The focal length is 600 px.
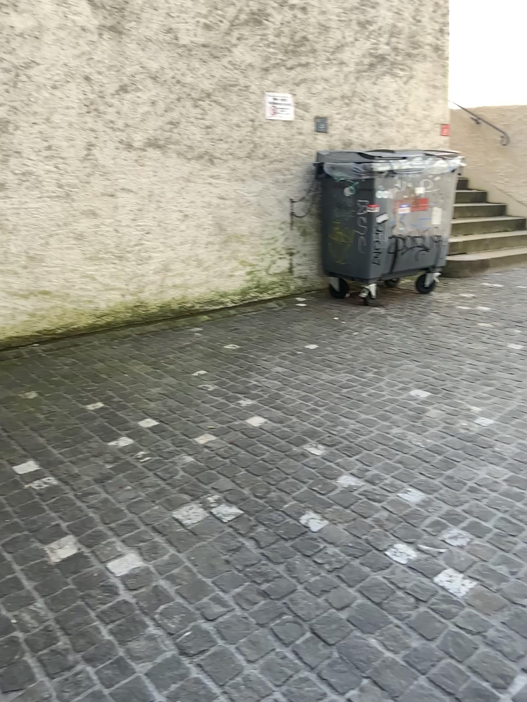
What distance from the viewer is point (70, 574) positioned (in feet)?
6.56

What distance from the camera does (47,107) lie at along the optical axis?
4125 mm

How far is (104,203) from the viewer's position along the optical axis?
449 cm

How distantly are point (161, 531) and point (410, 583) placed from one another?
0.90 meters

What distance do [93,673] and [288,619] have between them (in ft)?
1.85

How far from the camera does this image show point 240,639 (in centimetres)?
173

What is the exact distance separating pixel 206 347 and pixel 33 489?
1.97m

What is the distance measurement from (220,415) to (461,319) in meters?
2.66

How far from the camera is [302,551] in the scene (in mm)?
2104

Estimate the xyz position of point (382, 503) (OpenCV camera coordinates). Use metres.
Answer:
(0.47, 0.60, 2.38)

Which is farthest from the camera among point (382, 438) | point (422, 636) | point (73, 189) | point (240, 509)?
point (73, 189)

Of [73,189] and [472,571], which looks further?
[73,189]

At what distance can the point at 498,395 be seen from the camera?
3.44 m

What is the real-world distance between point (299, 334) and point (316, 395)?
1255 millimetres

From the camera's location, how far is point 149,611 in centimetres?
183

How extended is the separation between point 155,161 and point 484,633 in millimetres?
3986

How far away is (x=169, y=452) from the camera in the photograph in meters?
2.81

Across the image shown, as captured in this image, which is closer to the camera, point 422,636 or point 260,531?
point 422,636

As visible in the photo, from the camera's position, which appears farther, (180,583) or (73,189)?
(73,189)

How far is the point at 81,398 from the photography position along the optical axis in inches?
135

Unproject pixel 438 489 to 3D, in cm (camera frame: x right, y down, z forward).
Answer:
(72, 57, 247)

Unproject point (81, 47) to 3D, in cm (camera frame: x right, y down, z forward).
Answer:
(-126, -211, 420)

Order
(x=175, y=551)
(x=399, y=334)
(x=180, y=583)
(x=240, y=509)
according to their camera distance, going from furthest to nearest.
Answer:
(x=399, y=334)
(x=240, y=509)
(x=175, y=551)
(x=180, y=583)
